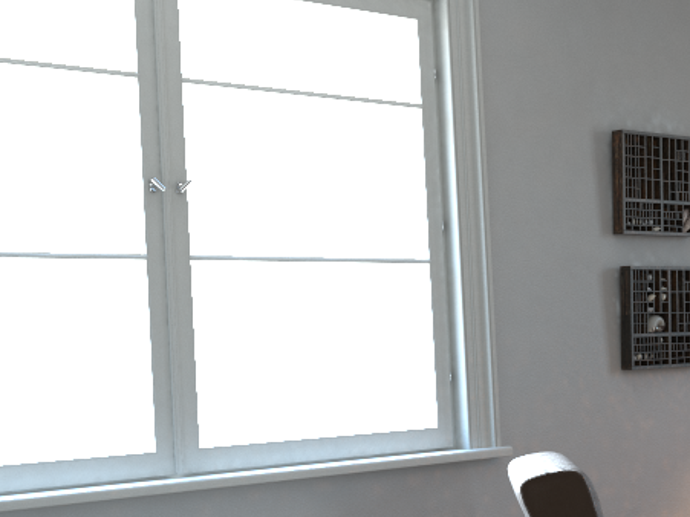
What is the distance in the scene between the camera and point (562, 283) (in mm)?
5198

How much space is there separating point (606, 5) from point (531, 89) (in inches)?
23.2

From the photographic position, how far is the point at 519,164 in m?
5.12

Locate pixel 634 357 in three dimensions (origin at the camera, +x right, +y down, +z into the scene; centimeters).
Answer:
(115, 39, 532)

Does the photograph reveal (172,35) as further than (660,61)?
No

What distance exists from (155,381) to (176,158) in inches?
27.6

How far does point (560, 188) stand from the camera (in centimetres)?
524

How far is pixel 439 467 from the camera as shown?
476cm

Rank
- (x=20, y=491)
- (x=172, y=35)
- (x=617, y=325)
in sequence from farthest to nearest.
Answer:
1. (x=617, y=325)
2. (x=172, y=35)
3. (x=20, y=491)

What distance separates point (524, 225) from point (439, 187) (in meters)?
0.40

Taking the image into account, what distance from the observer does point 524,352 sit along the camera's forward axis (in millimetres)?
5045

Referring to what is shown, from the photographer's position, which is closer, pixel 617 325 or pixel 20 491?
pixel 20 491

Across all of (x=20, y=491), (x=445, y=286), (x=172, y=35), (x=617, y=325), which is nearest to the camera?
(x=20, y=491)

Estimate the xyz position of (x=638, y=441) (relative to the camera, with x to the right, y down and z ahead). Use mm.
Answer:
(1184, 736, 5377)

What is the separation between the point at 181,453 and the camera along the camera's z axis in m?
4.19

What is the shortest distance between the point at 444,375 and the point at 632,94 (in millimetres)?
1525

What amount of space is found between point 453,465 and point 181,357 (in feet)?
3.73

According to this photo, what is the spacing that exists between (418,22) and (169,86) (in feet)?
3.53

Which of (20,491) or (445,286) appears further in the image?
(445,286)

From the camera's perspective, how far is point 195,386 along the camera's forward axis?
14.0 ft

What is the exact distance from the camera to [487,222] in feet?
16.2

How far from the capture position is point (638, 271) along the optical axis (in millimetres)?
5357

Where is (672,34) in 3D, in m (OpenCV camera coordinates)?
(1.38, -0.94, 5.72)
